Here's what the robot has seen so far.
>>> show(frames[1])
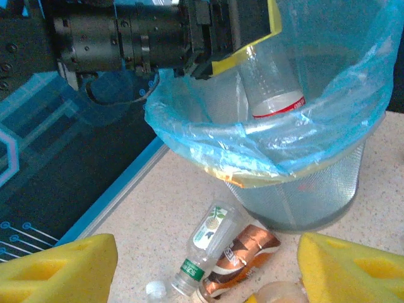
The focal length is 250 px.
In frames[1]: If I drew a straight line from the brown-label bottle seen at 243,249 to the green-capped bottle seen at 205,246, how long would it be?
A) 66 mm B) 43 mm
A
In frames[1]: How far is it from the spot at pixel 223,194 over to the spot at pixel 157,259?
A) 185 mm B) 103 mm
A
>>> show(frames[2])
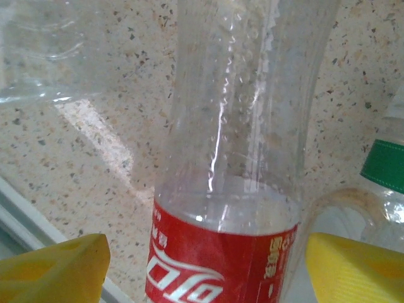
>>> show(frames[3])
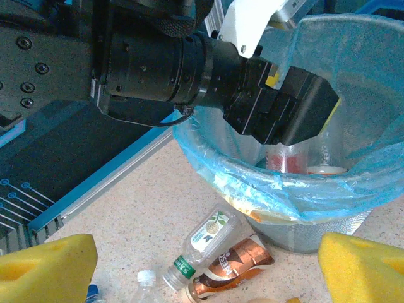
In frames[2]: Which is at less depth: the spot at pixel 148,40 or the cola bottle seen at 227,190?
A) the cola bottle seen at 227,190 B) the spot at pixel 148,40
A
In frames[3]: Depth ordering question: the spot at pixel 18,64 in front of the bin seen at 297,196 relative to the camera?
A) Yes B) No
A
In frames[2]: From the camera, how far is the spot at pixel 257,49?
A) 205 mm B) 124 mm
B
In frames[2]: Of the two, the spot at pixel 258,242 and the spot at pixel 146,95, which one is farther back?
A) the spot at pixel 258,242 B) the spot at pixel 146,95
B
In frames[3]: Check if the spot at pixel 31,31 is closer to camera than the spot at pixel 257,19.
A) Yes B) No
A
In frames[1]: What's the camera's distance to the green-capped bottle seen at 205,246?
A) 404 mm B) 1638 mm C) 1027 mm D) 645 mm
A
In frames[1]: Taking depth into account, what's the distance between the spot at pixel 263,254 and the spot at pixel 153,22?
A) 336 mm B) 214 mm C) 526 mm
A
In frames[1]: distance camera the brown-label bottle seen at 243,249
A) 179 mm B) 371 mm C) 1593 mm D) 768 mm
B
